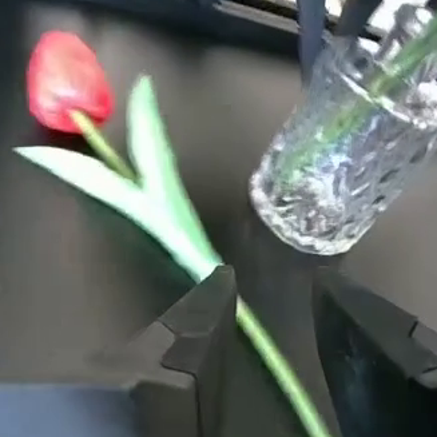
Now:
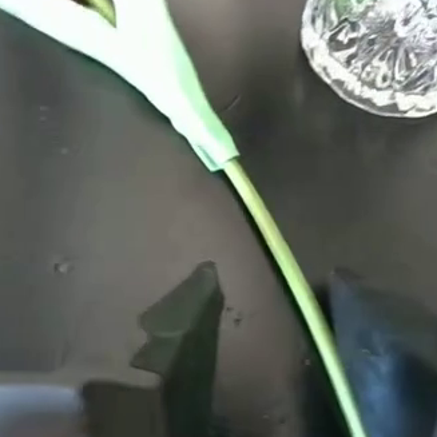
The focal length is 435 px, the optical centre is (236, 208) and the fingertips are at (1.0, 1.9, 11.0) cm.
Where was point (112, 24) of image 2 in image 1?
[140, 189]
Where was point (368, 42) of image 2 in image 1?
[299, 205]
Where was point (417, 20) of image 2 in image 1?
[331, 197]
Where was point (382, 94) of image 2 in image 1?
[305, 238]
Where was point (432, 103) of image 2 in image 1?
[335, 247]
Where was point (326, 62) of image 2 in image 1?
[270, 213]
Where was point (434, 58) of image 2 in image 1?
[339, 220]
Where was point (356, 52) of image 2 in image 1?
[291, 210]
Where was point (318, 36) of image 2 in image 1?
[266, 196]
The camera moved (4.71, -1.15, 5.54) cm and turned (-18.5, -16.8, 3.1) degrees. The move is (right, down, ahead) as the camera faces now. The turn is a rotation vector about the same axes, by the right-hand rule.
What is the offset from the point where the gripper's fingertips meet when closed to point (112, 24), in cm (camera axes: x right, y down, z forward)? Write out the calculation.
In image 1: (140, 189)
Lens distortion: small
Without the rotation = (140, 189) rotated by (18.5, 16.8, -3.1) degrees = (263, 44)
Parallax in x = 263 - 112 = 151 px
Pixels from centre = 263 - 236 = 27 px
Depth = (focal length · move right - pixels from centre · move ahead) / parallax = (435 · 4.71 - 27 · 5.54) / 151 = (2048.85 - 149.58) / 151 = 1899.27 / 151 = 12.6 cm
Right of the camera = (x - centre x) · depth / focal length = (112 - 236) · 12.6 / 435 = -3.6 cm
Down from the camera = (y - centre y) · depth / focal length = (24 - 208) · 12.6 / 435 = -5.3 cm
Offset = (right, down, depth) - fingertips = (-3.6, -5.3, 12.6) - (1.0, 1.9, 11.0) = (-4.6, -7.2, 1.6) cm
Between the fingers? no
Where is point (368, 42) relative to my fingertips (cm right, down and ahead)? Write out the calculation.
In image 1: (299, 205)
Lens distortion: small
Without the rotation = (299, 205) rotated by (18.5, 16.8, -3.1) degrees = (444, 43)
Parallax in x = 444 - 368 = 76 px
Pixels from centre = 444 - 236 = 208 px
Depth = (focal length · move right - pixels from centre · move ahead) / parallax = (435 · 4.71 - 208 · 5.54) / 76 = (2048.85 - 1152.32) / 76 = 896.53 / 76 = 11.8 cm
Right of the camera = (x - centre x) · depth / focal length = (368 - 236) · 11.8 / 435 = 3.6 cm
Down from the camera = (y - centre y) · depth / focal length = (42 - 208) · 11.8 / 435 = -4.5 cm
Offset = (right, down, depth) - fingertips = (3.6, -4.5, 11.8) - (1.0, 1.9, 11.0) = (2.6, -6.4, 0.8) cm
Between the fingers? no
